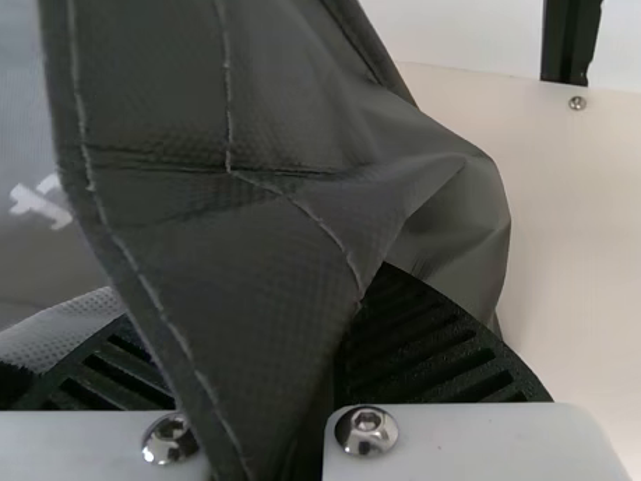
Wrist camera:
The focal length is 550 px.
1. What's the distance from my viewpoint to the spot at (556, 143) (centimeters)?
44 centimeters.
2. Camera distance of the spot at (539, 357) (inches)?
15 inches.
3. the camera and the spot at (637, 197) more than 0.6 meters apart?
No.
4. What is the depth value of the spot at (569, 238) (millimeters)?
410 millimeters.
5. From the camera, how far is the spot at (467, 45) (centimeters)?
47 centimeters.
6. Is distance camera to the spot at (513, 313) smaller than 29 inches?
Yes.
